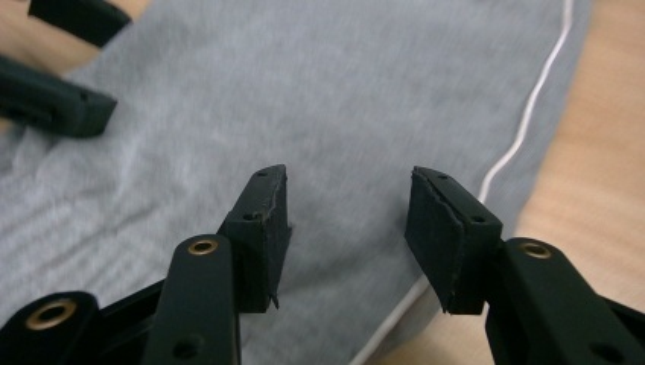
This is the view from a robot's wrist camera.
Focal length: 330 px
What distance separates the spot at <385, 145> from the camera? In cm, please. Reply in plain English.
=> The distance from the camera to the spot at <385, 145> is 13.4 cm.
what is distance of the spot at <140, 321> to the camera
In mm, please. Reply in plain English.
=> The spot at <140, 321> is at a depth of 61 mm.
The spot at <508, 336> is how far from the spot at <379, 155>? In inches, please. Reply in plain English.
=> A string stretched from the spot at <379, 155> to the spot at <508, 336> would measure 3.1 in.
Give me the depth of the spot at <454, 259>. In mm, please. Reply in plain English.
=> The estimated depth of the spot at <454, 259> from the camera is 71 mm.
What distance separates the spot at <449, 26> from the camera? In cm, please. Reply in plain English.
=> The z-distance from the camera to the spot at <449, 26> is 16.2 cm.
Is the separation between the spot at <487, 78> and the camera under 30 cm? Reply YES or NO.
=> YES
